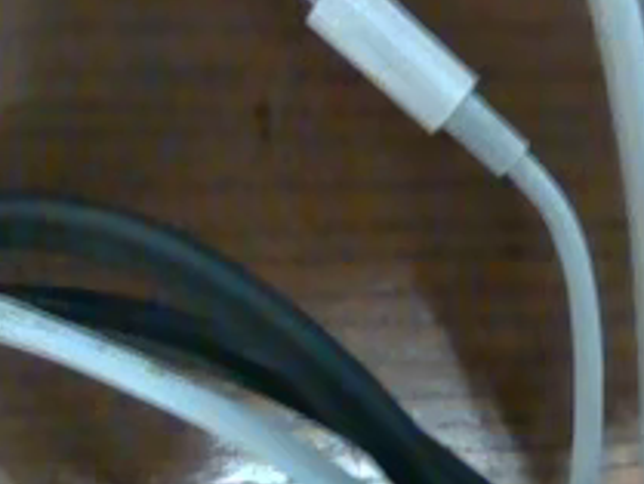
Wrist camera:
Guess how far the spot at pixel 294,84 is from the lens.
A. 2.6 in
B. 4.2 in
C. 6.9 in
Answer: B.
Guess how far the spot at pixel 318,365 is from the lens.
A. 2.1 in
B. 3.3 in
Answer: B.
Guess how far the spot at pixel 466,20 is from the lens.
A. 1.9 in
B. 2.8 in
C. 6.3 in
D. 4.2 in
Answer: D.
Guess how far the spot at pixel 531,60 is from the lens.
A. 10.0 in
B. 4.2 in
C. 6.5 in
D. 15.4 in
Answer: B.
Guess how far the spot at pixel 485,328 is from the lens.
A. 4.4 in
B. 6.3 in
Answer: A.
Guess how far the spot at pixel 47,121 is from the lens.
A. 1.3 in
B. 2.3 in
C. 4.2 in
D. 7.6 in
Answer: C.
